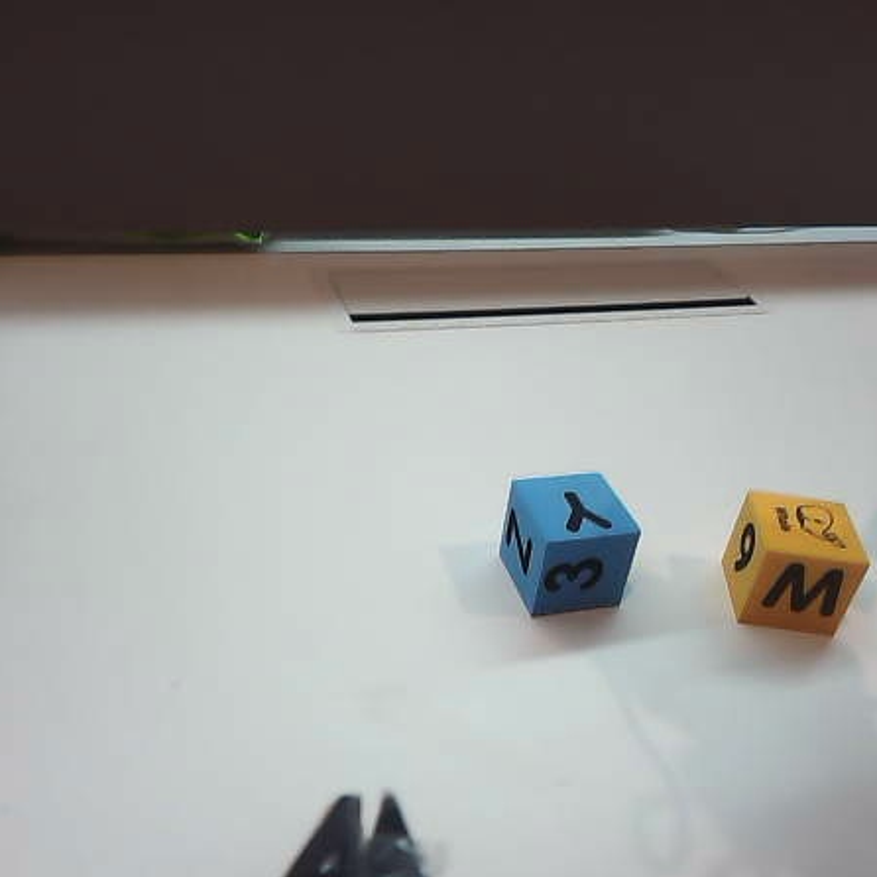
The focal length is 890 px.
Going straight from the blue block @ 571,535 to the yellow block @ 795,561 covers 11.1 centimetres.
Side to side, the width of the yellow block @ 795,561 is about 7.1 centimetres.
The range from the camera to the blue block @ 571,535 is 42.1 centimetres.
